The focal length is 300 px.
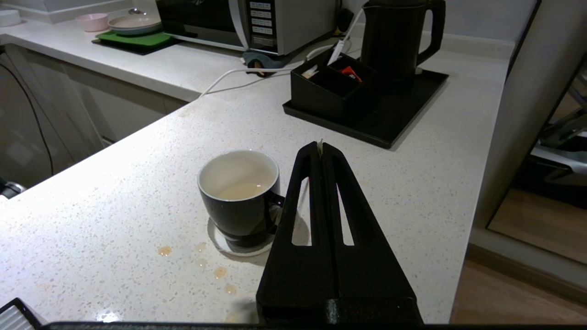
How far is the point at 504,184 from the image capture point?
1.033 meters

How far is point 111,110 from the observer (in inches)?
43.51

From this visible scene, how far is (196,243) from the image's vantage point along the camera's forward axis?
0.386 meters

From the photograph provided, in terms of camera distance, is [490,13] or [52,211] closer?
[52,211]

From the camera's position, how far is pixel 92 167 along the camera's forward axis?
50.7cm

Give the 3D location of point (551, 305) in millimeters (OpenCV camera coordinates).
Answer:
(958, 503, 1111)

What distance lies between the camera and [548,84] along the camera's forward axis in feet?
2.671

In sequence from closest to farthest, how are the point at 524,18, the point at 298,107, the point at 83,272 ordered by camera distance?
the point at 83,272 < the point at 298,107 < the point at 524,18

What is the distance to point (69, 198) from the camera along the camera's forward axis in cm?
45.1

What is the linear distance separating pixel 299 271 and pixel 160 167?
0.489 metres

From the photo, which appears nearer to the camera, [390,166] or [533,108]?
[390,166]

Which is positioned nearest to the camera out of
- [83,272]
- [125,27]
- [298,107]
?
[83,272]

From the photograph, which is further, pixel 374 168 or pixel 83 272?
pixel 374 168

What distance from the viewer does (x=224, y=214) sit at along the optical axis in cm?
32.0

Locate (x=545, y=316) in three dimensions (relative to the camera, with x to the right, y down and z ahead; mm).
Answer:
(913, 527, 1081)

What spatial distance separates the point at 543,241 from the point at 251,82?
149.9cm

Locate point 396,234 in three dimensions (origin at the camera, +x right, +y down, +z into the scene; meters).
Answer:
(0.132, 0.083, 0.388)

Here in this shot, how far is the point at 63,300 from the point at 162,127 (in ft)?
1.177

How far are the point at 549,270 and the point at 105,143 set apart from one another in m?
1.890

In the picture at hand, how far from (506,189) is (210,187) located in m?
1.089

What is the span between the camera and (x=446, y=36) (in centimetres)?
88.6

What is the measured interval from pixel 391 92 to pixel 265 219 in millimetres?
477

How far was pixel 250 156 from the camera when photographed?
1.219 feet
